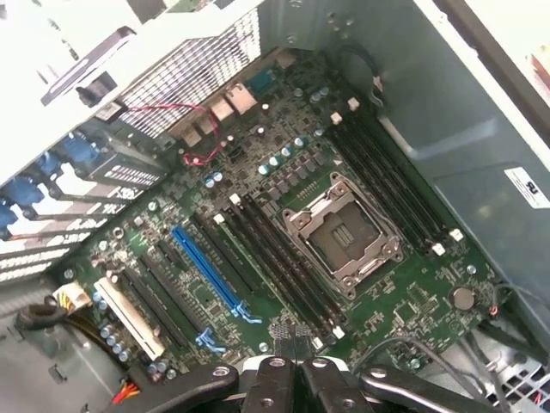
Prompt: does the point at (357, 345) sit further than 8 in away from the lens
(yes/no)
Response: yes

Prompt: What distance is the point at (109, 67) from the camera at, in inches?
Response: 6.5 in

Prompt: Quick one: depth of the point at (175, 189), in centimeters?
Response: 31.5 cm

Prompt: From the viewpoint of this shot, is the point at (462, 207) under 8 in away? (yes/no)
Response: no

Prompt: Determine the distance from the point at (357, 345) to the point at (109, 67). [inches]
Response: 11.5 in

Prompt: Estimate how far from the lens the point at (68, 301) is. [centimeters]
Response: 28.6 cm

